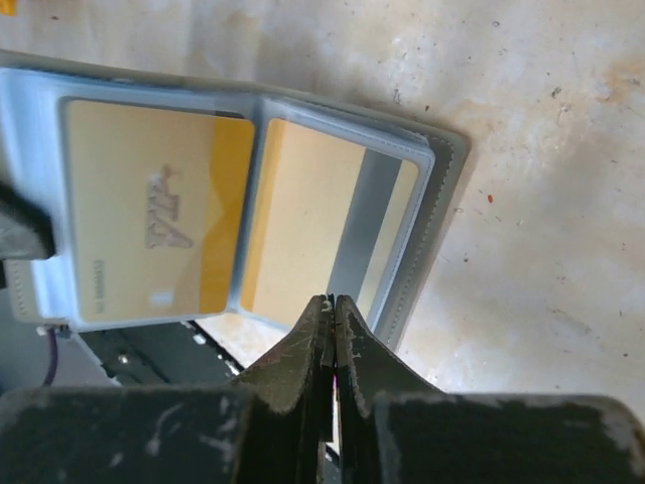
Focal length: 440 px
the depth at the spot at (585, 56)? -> 12.0 centimeters
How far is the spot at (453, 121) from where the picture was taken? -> 14.8 centimeters
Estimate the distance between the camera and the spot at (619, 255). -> 12.6 centimeters
